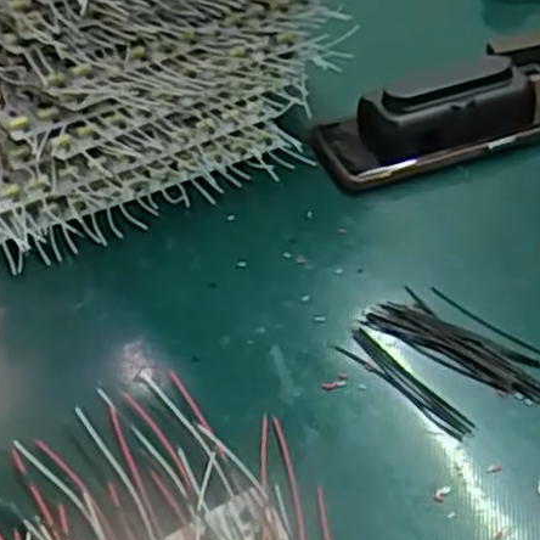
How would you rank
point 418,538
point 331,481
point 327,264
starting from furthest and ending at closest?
point 327,264 → point 331,481 → point 418,538

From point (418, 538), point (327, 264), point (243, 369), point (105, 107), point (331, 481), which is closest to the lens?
point (418, 538)

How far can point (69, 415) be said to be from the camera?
1.190ft

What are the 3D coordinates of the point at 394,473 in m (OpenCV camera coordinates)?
(0.052, 0.085, 0.328)

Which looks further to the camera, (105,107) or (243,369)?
(105,107)

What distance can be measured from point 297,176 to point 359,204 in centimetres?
4.6

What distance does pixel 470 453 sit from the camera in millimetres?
329

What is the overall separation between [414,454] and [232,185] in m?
0.22

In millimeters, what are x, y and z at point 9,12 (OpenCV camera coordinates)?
(-149, -146, 481)

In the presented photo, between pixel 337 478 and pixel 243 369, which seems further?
pixel 243 369

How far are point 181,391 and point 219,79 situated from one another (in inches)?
8.87

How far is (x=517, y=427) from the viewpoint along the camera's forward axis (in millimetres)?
336

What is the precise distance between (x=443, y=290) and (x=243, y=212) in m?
0.13

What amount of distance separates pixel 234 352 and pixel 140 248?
0.10 m

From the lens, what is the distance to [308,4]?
538 millimetres

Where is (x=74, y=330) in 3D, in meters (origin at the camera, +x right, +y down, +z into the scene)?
(-0.101, 0.032, 0.423)

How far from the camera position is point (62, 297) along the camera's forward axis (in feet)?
1.46

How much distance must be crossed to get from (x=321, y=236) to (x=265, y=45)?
14.5cm

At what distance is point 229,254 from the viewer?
454mm

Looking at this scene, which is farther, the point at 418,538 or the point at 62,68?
the point at 62,68

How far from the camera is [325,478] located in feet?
1.09

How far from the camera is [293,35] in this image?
0.53 m

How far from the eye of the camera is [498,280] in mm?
405
